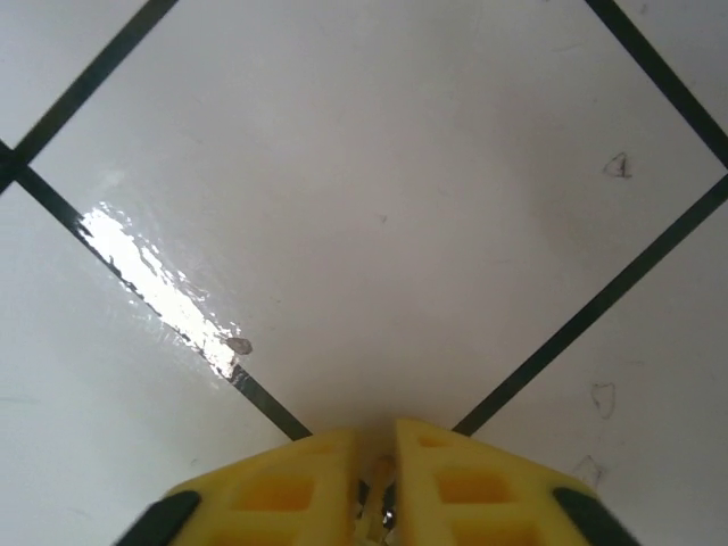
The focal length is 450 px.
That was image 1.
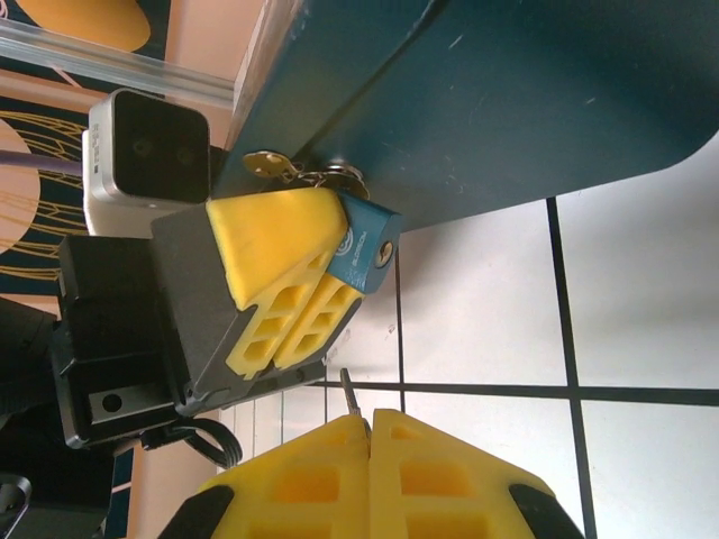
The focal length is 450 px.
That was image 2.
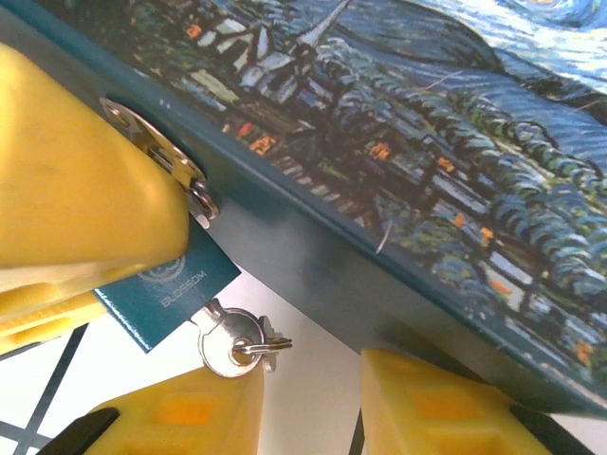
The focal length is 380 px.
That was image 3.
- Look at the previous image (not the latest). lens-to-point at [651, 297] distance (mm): 118
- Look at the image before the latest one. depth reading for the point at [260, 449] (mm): 444
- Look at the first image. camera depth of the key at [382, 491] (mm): 89
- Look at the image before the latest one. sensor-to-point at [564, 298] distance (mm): 142
